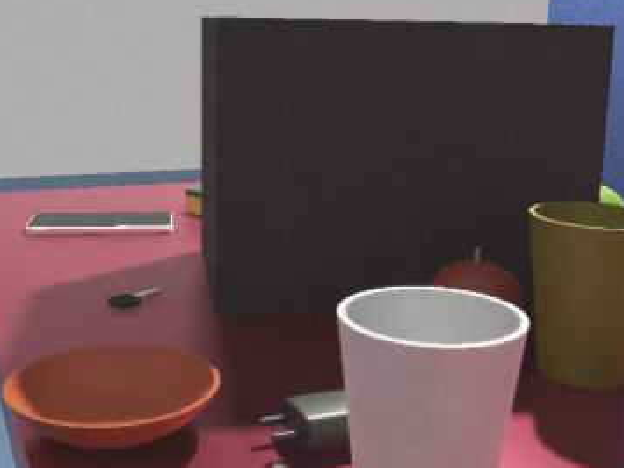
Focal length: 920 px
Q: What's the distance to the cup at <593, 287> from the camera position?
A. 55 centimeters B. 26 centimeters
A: A
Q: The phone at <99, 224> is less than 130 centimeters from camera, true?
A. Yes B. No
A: A
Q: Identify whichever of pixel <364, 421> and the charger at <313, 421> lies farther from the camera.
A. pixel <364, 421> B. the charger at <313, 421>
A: B
